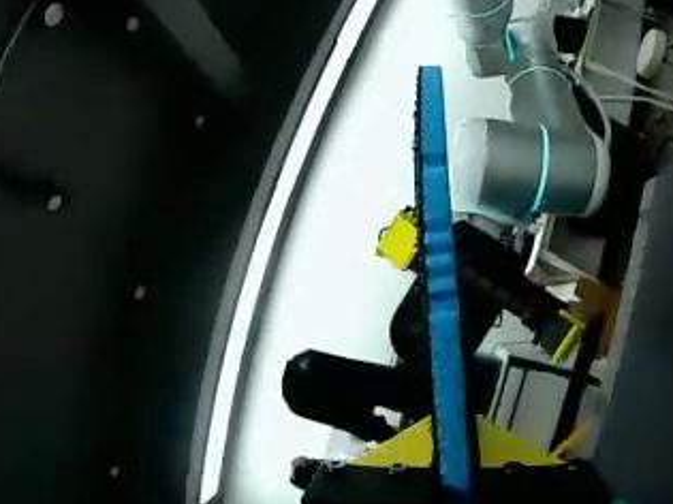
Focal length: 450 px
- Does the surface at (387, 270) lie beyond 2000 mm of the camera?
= Yes
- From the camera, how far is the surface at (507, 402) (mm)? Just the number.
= 2974
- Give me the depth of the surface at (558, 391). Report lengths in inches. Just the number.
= 113.5
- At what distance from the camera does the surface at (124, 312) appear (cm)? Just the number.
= 312.9
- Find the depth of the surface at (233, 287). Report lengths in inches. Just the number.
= 126.7
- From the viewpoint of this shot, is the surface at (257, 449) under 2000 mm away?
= No
